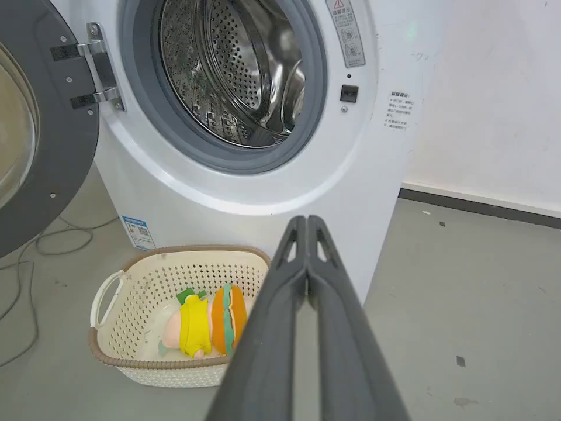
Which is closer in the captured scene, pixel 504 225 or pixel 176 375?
pixel 176 375

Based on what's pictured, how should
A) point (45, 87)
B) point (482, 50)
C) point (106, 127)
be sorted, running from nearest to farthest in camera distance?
point (45, 87) < point (106, 127) < point (482, 50)

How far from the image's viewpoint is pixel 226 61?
769mm

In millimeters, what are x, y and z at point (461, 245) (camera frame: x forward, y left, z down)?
(811, -534, 103)

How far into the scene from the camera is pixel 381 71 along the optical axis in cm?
33.6

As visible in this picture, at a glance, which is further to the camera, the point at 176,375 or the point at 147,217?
the point at 147,217

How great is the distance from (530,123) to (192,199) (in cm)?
88.6

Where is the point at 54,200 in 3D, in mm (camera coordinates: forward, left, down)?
(499, 380, -17)

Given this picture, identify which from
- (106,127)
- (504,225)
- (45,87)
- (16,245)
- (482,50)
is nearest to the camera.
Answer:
(45,87)

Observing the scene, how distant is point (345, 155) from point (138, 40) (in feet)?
1.222

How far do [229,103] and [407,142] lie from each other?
57.9 centimetres

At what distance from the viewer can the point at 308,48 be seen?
365 mm

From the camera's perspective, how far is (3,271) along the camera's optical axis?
776 millimetres

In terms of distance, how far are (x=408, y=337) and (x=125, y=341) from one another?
1.862ft

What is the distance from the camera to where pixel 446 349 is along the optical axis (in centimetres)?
57.6

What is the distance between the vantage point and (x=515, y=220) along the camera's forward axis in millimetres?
880

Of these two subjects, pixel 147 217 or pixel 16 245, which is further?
pixel 147 217

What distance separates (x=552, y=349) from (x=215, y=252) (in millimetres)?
754

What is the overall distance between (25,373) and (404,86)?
83.3 centimetres

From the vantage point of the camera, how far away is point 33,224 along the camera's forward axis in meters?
0.489

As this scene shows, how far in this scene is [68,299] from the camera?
2.312 ft

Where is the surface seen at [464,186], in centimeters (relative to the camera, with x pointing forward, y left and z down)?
(87.6, -58.9, -7.8)

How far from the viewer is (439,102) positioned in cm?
76.8
